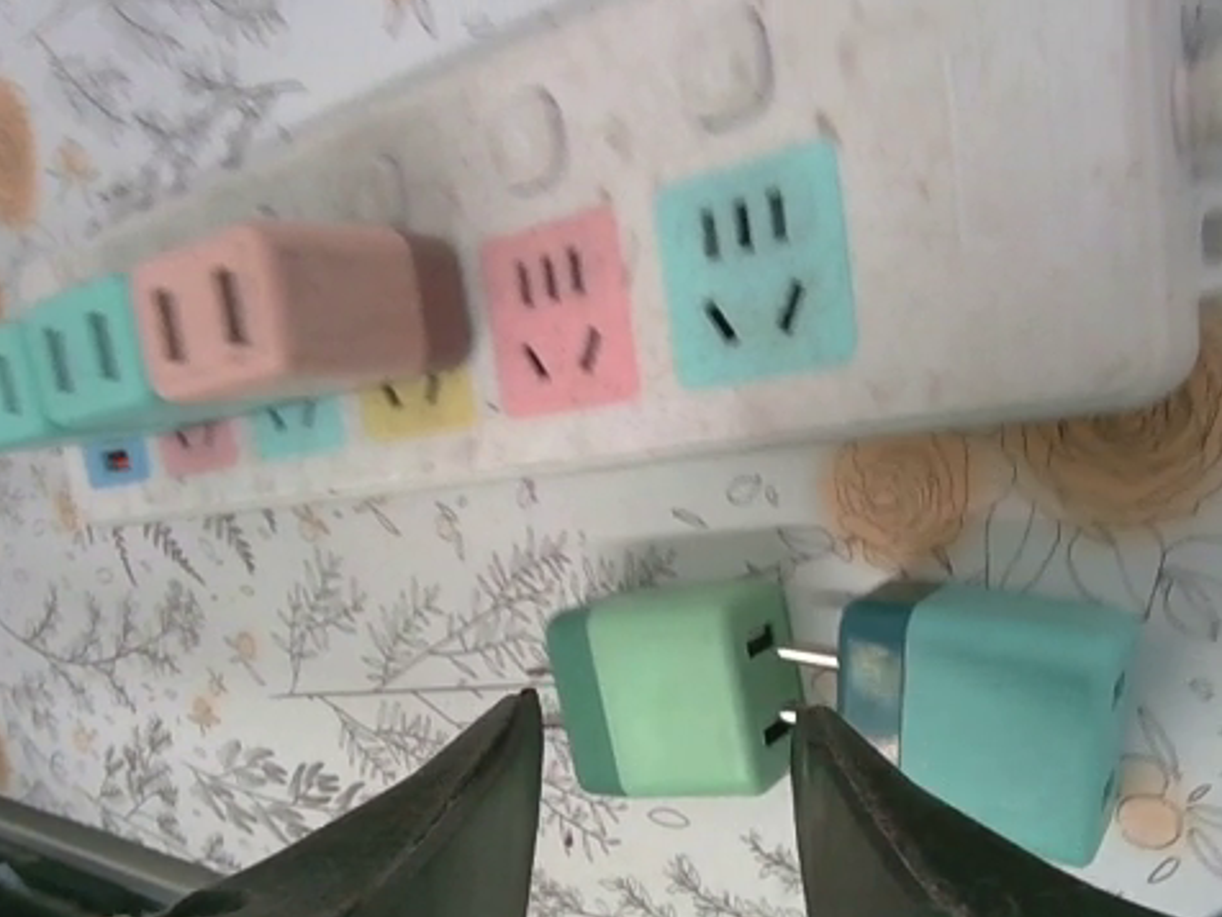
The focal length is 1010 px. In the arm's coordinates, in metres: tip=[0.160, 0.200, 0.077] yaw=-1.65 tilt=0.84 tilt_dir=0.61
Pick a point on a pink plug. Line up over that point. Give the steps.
Pink plug: at (258, 312)
Where the gripper would land: (857, 627)
Error right in the picture ≈ -0.071 m
Error up in the picture ≈ 0.060 m
Picture right, in the arm's axes = (cos(yaw), sin(yaw)) = (cos(-1.65), sin(-1.65)) = (-0.079, -0.997)
Picture up, in the arm's axes = (-sin(yaw), cos(yaw)) = (0.997, -0.079)
Move = error right × picture right + error up × picture up = -0.071 × (-0.079, -0.997) + 0.060 × (0.997, -0.079) = (0.065, 0.066) m
Target = tip + move = (0.160, 0.200) + (0.065, 0.066) = (0.225, 0.266) m
Distance to move = √(0.065² + 0.066²) = 0.093 m
Already lined up (within 0.02 m)? 0.093 ≥ 0.02, so no
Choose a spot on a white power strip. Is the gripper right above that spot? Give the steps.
White power strip: at (984, 214)
Where the gripper would land: (857, 627)
Error right in the picture ≈ 0.030 m
Error up in the picture ≈ 0.073 m
Picture right, in the arm's axes = (cos(yaw), sin(yaw)) = (cos(-1.65), sin(-1.65)) = (-0.079, -0.997)
Picture up, in the arm's axes = (-sin(yaw), cos(yaw)) = (0.997, -0.079)
Move = error right × picture right + error up × picture up = 0.030 × (-0.079, -0.997) + 0.073 × (0.997, -0.079) = (0.070, -0.036) m
Target = tip + move = (0.160, 0.200) + (0.070, -0.036) = (0.230, 0.164) m
Distance to move = √(0.070² + (-0.036)²) = 0.079 m
Lined up (within 0.02 m)? 0.079 ≥ 0.02, so no
